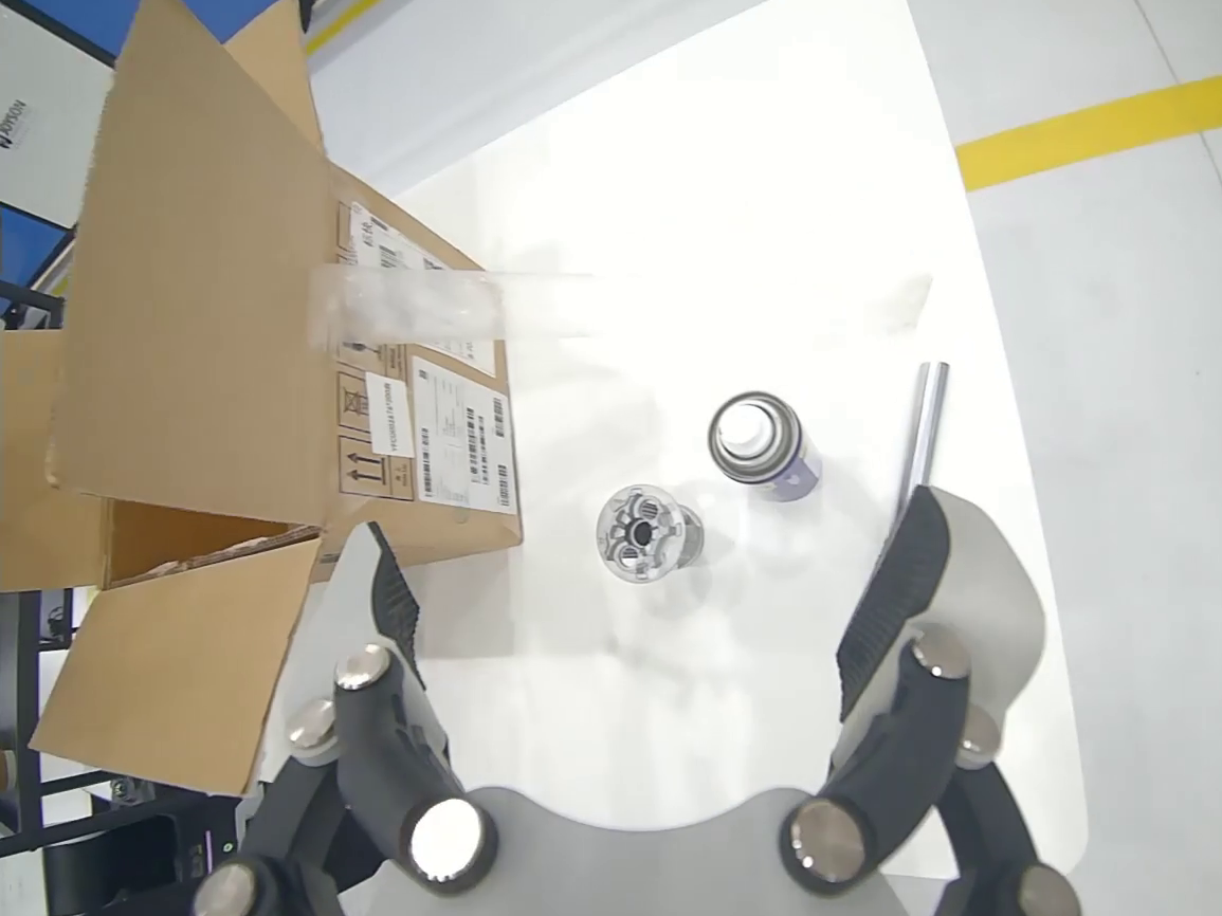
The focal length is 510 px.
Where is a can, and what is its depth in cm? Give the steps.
Location: (759, 444)
Endpoints: (721, 472), (802, 428)
Size in the image = √((802 − 721)² + (472 − 428)²) = 92 px
Physical size ≈ 4.3 cm
Distance from the camera = focal length × physical size / size in the image = 510 × 4.3 / 92 = 23.8 cm
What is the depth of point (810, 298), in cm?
32.8
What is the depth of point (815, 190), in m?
0.334
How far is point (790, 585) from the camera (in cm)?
31.5
